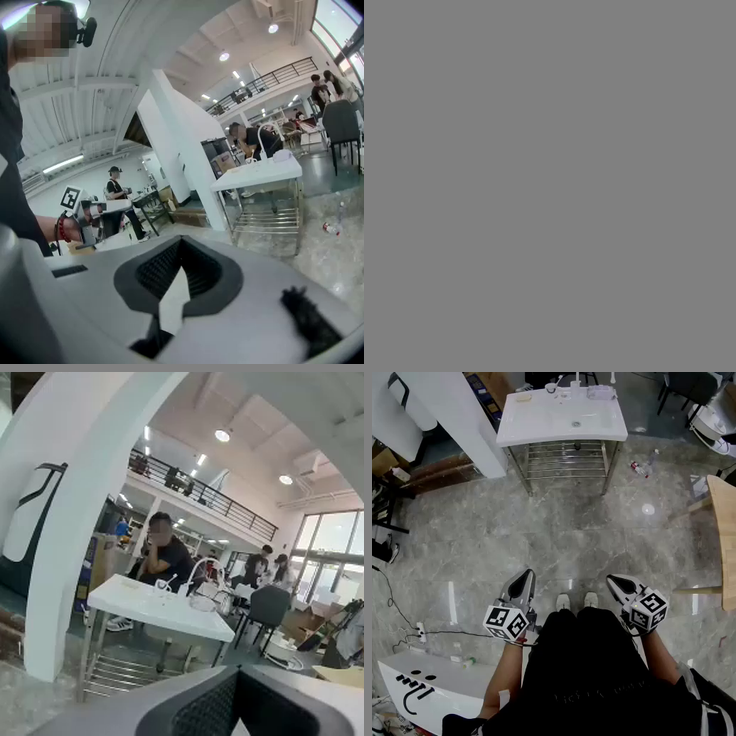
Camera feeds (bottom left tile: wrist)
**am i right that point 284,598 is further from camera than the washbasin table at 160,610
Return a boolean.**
true

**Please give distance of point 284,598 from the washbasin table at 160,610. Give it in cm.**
133cm

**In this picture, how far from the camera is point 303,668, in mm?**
1581mm

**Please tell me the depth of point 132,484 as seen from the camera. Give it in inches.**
253in

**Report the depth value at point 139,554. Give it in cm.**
663cm

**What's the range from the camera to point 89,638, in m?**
0.76m

